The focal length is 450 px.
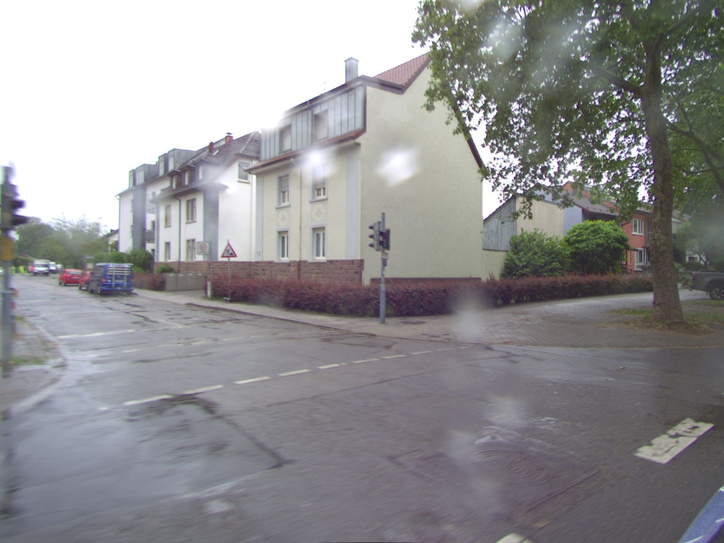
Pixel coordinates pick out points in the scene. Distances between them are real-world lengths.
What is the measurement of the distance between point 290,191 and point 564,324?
54.6 feet

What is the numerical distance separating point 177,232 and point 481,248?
2432 cm

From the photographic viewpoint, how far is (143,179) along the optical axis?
163 ft

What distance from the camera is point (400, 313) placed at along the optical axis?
14987 mm

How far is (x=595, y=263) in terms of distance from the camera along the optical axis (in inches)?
1133

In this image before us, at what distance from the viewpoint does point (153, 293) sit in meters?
28.9

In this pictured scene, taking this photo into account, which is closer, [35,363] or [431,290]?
[35,363]

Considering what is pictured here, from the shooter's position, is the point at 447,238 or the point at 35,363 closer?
the point at 35,363

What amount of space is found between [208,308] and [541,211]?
24.1 metres

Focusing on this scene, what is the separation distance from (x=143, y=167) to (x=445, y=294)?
149 ft

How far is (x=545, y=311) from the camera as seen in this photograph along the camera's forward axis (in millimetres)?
15307

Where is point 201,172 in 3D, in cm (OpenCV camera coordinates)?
(-1231, -735, 3474)

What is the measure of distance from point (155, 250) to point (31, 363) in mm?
35198

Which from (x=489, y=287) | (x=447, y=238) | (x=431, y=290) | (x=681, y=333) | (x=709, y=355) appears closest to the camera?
(x=709, y=355)

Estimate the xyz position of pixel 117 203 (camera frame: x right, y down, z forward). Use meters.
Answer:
(-28.87, -7.76, 53.79)

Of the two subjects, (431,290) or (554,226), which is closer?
(431,290)

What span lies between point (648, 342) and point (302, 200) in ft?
58.0

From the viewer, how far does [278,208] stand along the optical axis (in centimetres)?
2556

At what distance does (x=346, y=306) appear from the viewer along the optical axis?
15.5m

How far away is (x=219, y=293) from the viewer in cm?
2396

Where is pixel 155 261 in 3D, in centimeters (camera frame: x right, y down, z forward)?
(-1832, -83, 4045)

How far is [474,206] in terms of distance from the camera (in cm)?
2637

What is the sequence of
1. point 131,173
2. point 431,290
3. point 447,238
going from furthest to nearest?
point 131,173 → point 447,238 → point 431,290
